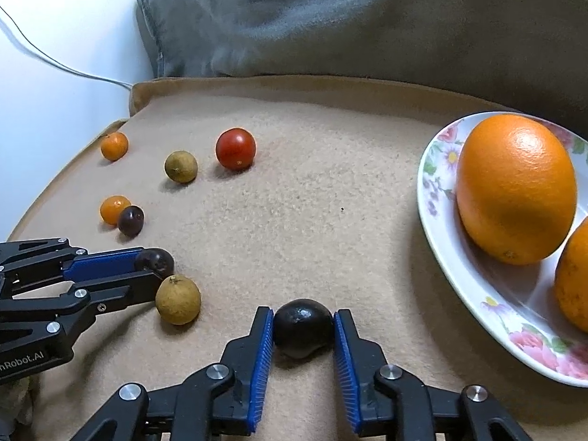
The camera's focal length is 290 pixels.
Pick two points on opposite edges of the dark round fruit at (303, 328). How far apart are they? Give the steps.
True size ~ 2.6 cm
Edge pixels: (303, 298), (303, 358)
Size in pixels = 358 - 298 = 60 px
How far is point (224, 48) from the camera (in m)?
0.28
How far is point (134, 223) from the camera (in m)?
0.20
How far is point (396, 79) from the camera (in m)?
0.20
